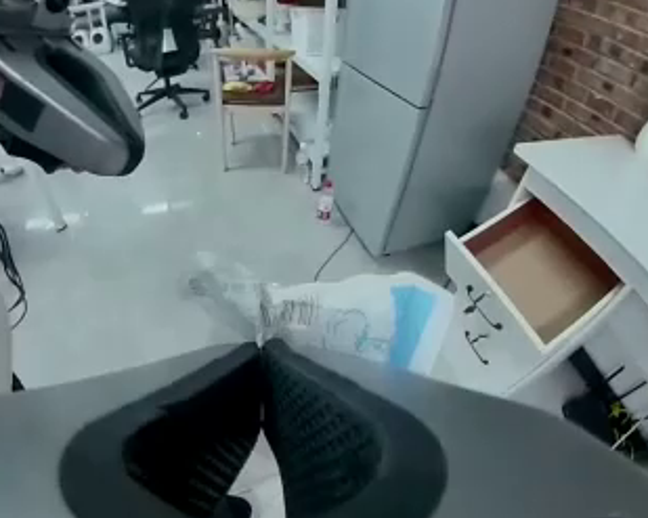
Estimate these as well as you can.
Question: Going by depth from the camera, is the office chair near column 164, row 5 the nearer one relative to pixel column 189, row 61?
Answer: Yep

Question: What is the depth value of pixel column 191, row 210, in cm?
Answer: 152.6cm

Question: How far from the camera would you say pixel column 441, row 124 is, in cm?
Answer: 99.8cm

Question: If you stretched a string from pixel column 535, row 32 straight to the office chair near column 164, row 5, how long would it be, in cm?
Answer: 217.7cm

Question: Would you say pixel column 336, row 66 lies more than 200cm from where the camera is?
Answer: Nope

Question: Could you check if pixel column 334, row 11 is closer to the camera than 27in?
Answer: Nope

